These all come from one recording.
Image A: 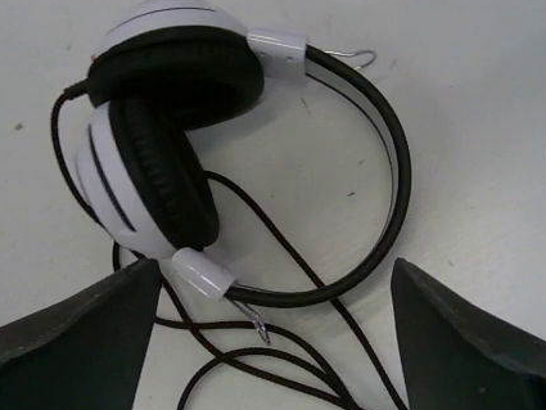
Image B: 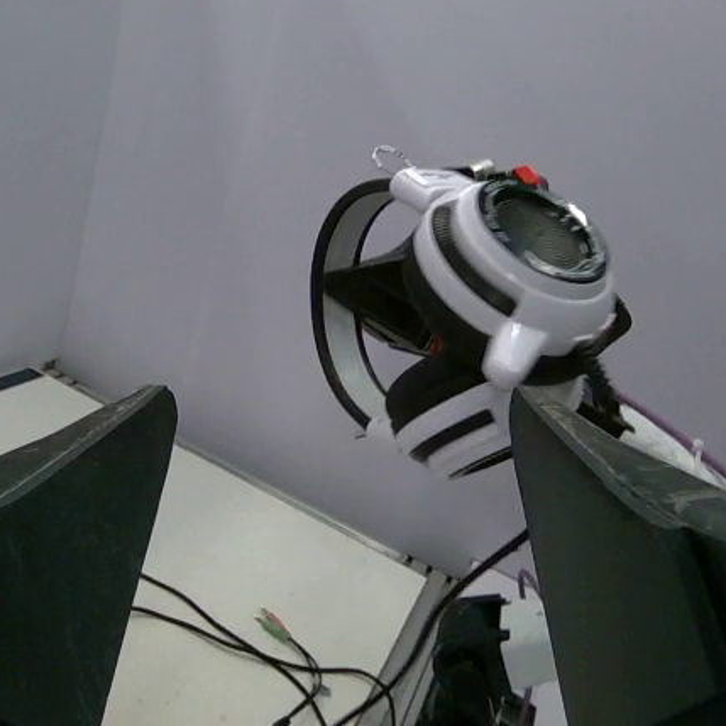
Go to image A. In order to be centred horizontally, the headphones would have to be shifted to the right.
